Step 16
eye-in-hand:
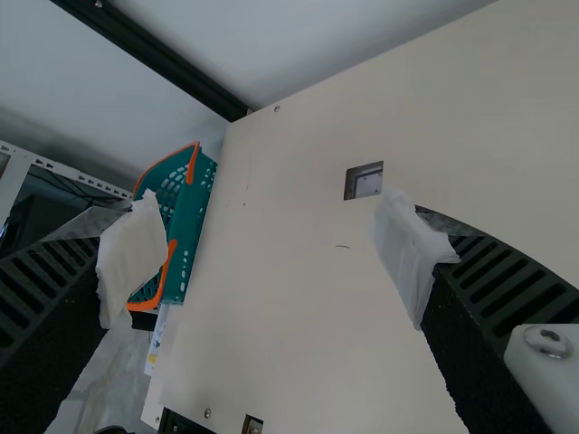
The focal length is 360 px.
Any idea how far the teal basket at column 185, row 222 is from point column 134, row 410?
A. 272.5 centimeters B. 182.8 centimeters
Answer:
B
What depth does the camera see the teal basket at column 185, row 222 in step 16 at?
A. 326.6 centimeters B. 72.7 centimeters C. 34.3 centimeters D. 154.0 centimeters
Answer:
B
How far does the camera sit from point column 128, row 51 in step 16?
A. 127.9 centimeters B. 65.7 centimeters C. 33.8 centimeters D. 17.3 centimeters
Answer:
B
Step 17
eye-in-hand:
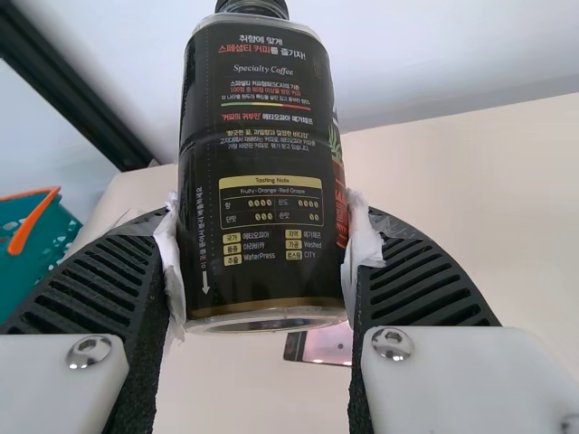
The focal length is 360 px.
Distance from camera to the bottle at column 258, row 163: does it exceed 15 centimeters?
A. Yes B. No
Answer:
B
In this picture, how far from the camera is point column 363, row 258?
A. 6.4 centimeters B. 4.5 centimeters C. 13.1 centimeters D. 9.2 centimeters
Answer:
D
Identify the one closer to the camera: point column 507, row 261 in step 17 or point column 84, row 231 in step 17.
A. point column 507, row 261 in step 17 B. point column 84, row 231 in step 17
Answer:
A
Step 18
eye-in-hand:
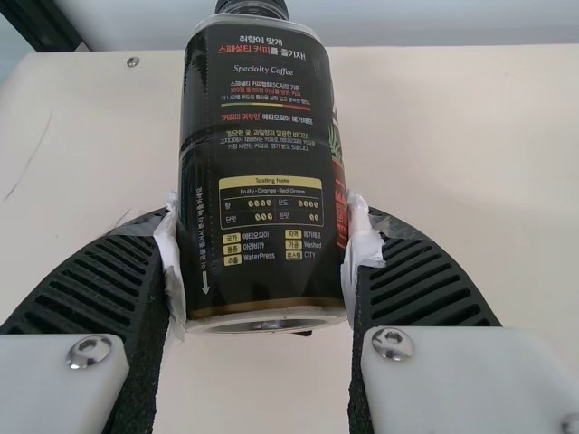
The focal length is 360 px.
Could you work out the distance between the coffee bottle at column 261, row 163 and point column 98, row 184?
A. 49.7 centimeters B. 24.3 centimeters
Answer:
B
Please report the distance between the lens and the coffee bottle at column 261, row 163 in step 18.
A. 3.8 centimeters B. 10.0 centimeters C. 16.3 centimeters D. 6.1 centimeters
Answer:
B
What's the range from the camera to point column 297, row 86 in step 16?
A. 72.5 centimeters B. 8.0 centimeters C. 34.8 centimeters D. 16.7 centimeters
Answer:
A
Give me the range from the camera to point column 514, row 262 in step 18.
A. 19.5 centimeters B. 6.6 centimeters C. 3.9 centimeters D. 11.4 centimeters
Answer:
A
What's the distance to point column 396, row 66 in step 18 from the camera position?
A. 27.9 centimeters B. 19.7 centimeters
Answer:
A
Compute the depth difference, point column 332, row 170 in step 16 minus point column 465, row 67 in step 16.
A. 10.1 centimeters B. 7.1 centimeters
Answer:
A
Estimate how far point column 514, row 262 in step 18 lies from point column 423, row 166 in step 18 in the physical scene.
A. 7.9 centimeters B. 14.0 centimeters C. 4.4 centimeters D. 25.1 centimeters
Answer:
A
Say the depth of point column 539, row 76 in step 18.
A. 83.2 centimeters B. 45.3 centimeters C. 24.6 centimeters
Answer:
C
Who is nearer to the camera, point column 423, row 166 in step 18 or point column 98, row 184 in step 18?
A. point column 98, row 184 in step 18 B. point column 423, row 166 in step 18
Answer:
B
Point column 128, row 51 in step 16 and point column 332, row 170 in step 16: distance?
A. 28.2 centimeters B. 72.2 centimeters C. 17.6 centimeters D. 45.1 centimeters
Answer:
D
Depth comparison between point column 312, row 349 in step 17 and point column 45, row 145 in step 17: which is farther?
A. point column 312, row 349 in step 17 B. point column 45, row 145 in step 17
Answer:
B
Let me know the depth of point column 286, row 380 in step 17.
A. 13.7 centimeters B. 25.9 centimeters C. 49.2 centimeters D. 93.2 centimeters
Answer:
B
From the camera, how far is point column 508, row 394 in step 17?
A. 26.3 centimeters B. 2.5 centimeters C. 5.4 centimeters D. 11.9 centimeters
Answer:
C
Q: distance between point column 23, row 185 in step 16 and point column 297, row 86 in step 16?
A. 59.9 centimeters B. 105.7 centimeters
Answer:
B
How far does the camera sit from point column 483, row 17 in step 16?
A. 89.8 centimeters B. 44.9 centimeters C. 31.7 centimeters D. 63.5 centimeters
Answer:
B
